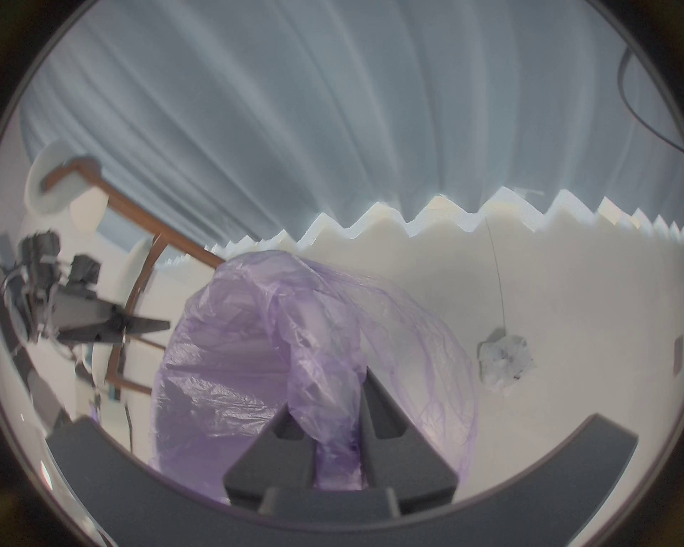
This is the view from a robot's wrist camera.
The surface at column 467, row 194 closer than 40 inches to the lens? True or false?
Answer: true
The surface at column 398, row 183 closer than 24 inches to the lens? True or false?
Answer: true
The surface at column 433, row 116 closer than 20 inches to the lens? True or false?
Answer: true
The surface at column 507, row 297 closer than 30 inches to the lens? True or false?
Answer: true
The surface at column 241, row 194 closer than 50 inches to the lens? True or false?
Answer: true
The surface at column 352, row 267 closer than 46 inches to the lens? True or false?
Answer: true
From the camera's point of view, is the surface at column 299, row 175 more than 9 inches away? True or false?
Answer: true
